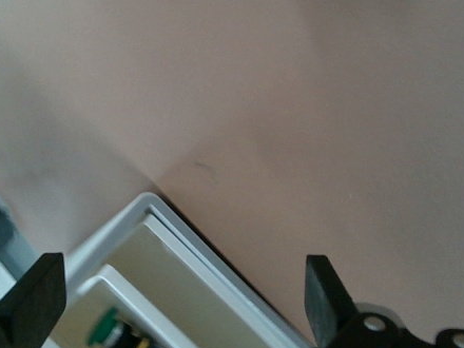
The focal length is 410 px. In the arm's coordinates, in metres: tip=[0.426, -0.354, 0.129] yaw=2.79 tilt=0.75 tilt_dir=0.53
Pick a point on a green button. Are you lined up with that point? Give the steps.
Green button: pixel (118, 339)
Where the gripper would land, going straight down: (301, 108)
Offset right in the image ≈ -0.113 m
Offset up in the image ≈ -0.233 m
Image right, in the arm's axes = (cos(yaw), sin(yaw)) = (cos(2.79), sin(2.79)) = (-0.939, 0.344)
Image up, in the arm's axes = (-sin(yaw), cos(yaw)) = (-0.344, -0.939)
Move = offset right × image right + offset up × image up = -0.113 × (-0.939, 0.344) + (-0.233) × (-0.344, -0.939) = (0.186, 0.180) m
Goal = tip + move = (0.426, -0.354) + (0.186, 0.180) = (0.612, -0.174) m
Length of the move = √(0.186² + 0.180²) = 0.259 m
Lined up (within 0.02 m)? 0.259 ≥ 0.02, so no
